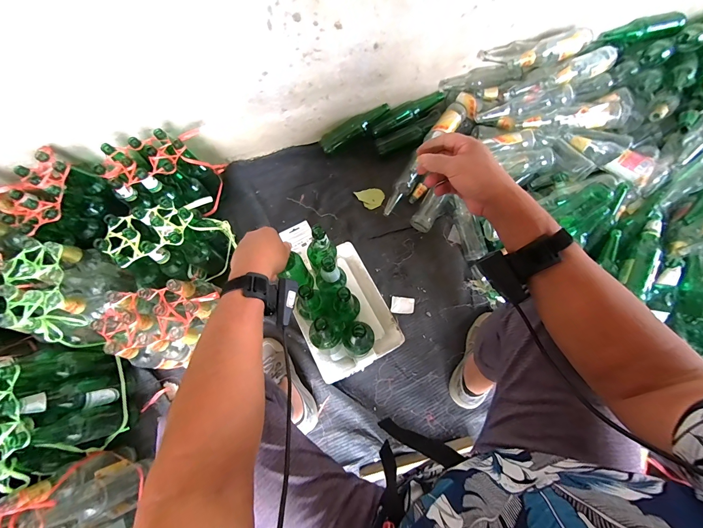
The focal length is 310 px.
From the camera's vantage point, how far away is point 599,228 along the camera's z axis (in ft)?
2.84

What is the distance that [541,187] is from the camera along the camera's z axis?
1.00 metres

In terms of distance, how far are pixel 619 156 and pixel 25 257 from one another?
1543 mm

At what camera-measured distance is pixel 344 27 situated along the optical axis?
77.8cm

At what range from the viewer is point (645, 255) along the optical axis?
858mm

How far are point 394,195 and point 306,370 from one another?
2.052ft

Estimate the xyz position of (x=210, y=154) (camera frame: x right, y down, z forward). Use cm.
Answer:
(-47.5, -36.8, 103.1)

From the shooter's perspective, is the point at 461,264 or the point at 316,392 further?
the point at 461,264

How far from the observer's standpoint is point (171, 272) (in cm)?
82.9

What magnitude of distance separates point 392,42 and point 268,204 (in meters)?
0.60

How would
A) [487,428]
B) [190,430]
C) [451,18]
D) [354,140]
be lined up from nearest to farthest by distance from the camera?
[190,430] → [487,428] → [451,18] → [354,140]

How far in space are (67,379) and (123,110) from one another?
2.350 feet

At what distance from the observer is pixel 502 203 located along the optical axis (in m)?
0.38

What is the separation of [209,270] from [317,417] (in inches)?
19.91

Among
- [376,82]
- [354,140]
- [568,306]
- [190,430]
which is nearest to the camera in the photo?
[190,430]

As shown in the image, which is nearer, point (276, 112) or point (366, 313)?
point (366, 313)

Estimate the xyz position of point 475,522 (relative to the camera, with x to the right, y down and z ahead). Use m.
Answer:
(0.098, 0.205, 0.242)

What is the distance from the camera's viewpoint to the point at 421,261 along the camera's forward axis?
1.00 meters

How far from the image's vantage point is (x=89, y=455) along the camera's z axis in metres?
0.71

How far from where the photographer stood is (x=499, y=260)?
39.2 centimetres

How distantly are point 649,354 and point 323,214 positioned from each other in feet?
2.88

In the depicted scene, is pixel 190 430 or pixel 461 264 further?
pixel 461 264

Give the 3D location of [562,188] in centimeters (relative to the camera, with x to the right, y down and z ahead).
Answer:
(66.4, -23.7, 96.3)
